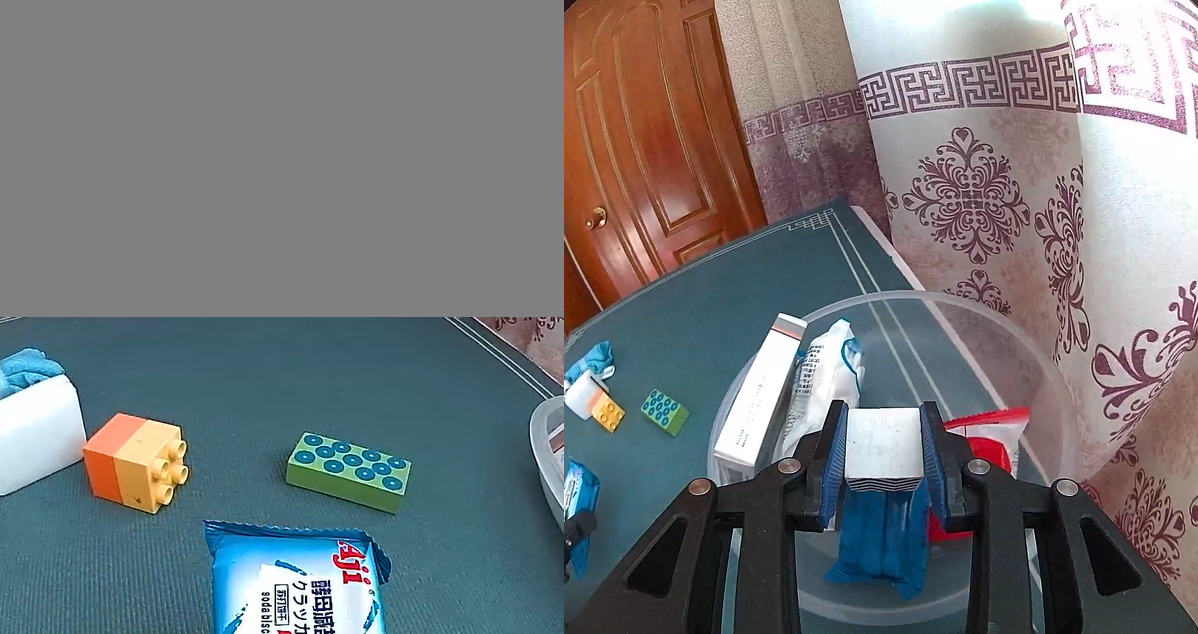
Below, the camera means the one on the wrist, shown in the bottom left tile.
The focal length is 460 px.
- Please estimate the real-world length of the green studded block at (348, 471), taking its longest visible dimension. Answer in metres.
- My estimate is 0.061 m.
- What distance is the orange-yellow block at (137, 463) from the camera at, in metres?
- 0.188 m or so.
